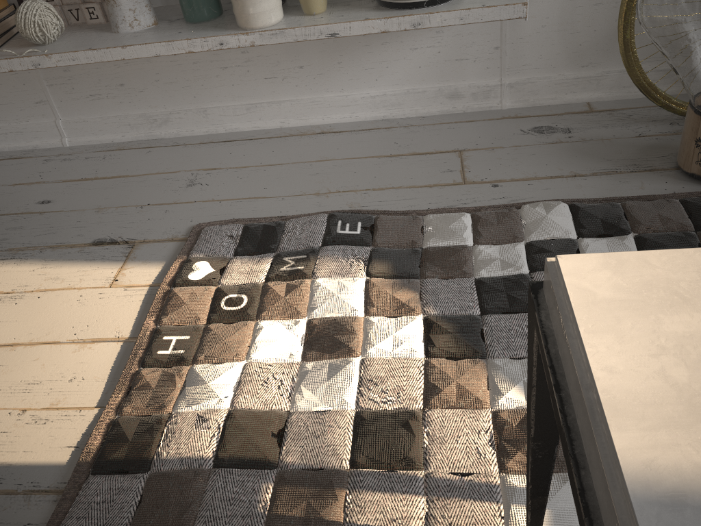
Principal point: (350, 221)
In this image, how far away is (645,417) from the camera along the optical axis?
36 centimetres

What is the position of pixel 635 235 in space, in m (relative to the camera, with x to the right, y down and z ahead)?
(0.57, 0.03, 1.22)

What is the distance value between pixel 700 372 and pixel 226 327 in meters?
0.91

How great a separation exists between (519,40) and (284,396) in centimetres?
117

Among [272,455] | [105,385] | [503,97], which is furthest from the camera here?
[503,97]

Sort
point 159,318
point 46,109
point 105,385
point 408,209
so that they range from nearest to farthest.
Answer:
1. point 105,385
2. point 159,318
3. point 408,209
4. point 46,109

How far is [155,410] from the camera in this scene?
1023mm

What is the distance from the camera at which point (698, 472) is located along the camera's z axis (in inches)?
12.8

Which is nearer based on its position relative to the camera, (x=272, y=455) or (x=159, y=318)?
(x=272, y=455)

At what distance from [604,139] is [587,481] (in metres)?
1.34

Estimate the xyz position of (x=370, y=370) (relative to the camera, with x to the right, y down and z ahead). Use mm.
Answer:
(34, 253, 1027)

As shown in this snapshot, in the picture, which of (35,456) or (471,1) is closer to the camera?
(35,456)

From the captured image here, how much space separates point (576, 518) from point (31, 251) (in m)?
1.32

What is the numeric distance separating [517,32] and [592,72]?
0.25 meters

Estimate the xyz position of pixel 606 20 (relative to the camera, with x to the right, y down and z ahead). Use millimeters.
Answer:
(681, -535, 1609)

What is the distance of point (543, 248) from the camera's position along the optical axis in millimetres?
1221

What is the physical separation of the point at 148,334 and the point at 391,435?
20.9 inches

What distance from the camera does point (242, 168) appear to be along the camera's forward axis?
1682 millimetres

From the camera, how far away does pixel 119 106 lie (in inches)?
73.9

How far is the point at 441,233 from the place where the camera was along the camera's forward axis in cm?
130

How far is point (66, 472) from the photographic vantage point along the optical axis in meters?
0.97

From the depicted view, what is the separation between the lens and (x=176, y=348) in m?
1.13

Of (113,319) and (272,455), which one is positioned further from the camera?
(113,319)
